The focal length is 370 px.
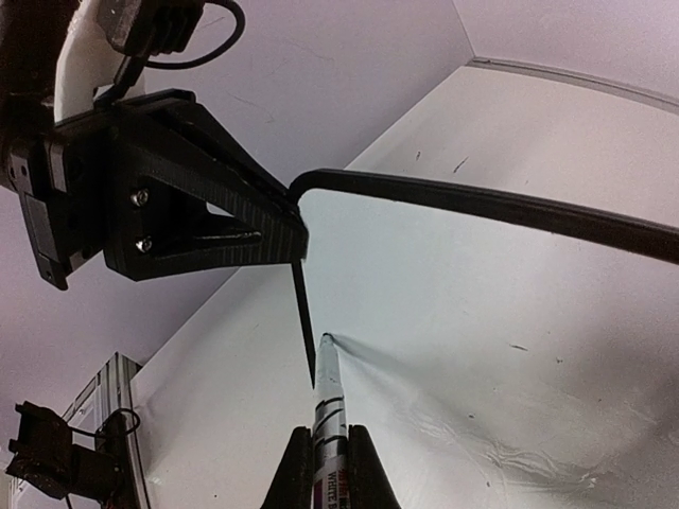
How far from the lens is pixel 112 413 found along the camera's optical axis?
0.41 metres

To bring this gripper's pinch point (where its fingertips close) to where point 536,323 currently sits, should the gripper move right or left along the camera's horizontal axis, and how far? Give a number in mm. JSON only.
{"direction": "right", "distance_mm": 40}

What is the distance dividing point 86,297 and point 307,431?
1.531ft

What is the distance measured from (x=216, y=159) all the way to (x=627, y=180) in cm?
33.2

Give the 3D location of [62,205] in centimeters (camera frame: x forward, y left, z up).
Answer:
(10.4, 9.5, 1.8)

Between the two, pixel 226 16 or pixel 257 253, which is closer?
pixel 257 253

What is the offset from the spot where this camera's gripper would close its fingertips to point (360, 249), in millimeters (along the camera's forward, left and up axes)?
(14, -6, 53)

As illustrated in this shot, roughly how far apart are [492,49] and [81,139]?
1.922ft

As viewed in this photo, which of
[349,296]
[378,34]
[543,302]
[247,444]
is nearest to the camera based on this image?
[543,302]

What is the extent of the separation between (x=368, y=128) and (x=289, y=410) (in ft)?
1.26

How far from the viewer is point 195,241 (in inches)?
5.44

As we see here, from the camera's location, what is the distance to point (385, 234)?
0.315 ft

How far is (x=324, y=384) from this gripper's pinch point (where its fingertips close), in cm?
1.9

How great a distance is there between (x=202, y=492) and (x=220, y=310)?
228 mm

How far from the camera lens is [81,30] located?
0.09 m

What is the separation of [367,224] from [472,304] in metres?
0.04

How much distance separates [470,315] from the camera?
8.2 centimetres

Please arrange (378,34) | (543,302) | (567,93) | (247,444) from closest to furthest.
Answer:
(543,302)
(247,444)
(567,93)
(378,34)

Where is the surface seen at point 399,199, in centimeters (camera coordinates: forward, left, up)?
(8.7, -1.7, 1.4)

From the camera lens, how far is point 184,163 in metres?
0.11

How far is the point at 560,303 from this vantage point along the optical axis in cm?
6.1

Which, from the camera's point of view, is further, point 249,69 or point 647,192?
point 249,69

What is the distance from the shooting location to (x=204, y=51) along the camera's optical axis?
0.36 metres

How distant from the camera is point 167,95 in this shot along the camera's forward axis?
0.15m

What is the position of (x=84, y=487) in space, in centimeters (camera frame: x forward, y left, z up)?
(28.6, 27.6, -25.8)

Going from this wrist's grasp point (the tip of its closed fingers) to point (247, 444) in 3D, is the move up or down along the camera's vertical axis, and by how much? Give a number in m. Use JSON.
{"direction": "down", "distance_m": 0.126}
